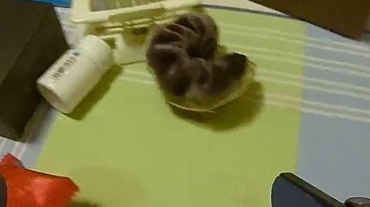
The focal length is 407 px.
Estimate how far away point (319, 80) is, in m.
0.25
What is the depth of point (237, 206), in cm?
20.5
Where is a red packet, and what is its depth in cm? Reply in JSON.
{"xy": [32, 205], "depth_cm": 17.4}
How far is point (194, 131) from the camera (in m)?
0.24
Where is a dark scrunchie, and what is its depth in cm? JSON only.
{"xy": [192, 57], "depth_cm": 23.5}
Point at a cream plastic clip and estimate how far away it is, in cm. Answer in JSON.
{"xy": [136, 8], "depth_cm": 26.3}
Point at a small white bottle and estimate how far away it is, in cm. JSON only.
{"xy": [76, 73], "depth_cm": 24.0}
